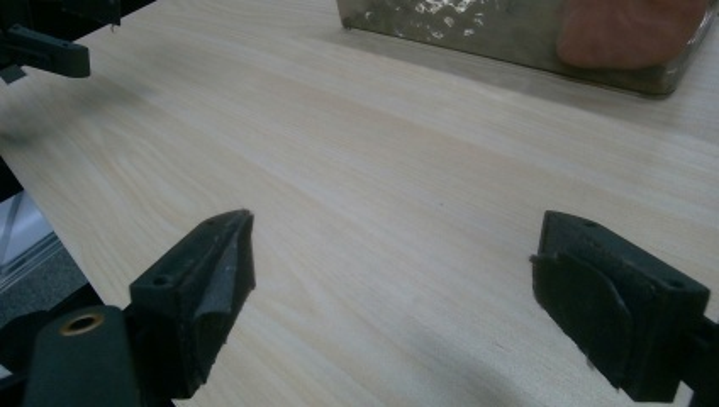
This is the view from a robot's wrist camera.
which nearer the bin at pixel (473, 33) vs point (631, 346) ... point (631, 346)
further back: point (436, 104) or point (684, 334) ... point (436, 104)
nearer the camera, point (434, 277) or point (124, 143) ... point (434, 277)
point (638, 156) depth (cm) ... 18.6
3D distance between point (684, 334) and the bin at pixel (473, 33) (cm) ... 23.5
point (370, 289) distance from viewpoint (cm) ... 16.6
